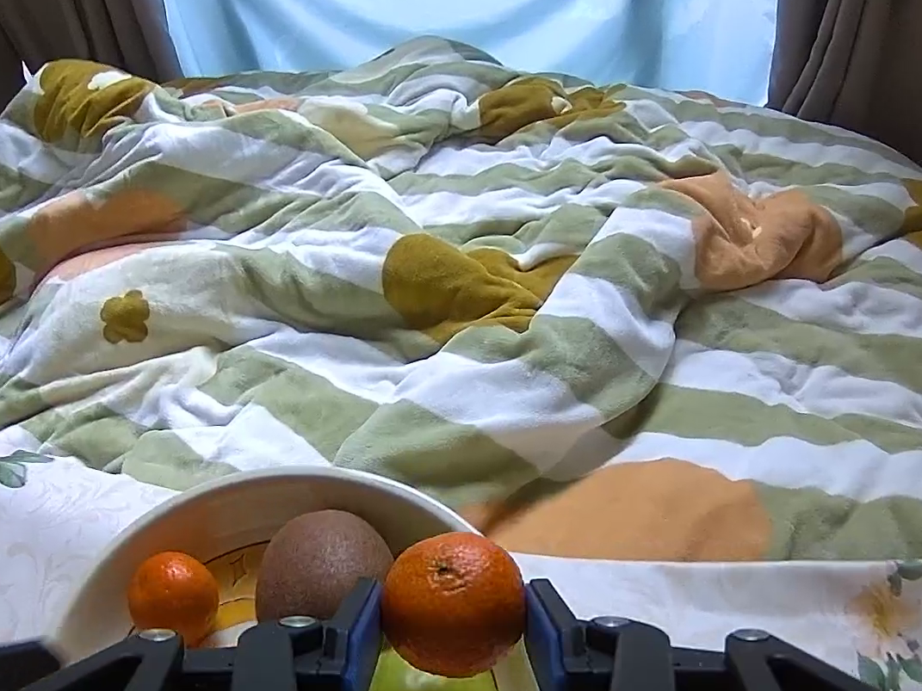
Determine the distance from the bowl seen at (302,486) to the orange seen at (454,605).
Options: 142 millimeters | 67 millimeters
142 millimeters
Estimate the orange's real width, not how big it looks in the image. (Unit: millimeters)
28 millimeters
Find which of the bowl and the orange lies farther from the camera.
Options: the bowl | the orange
the bowl
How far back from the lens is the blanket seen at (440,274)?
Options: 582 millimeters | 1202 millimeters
582 millimeters
